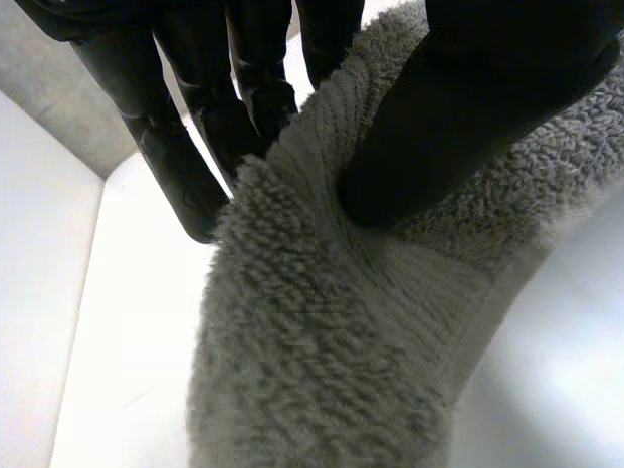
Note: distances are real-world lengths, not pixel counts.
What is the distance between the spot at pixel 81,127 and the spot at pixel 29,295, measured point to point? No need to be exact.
roughly 37 centimetres

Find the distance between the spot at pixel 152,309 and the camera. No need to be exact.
roughly 36 centimetres

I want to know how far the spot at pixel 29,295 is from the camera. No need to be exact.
roughly 41 centimetres

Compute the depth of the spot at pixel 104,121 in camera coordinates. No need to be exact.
roughly 67 centimetres

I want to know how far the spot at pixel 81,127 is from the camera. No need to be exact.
roughly 67 centimetres

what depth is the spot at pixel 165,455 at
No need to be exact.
roughly 24 centimetres

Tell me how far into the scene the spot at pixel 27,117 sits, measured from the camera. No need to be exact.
roughly 63 centimetres

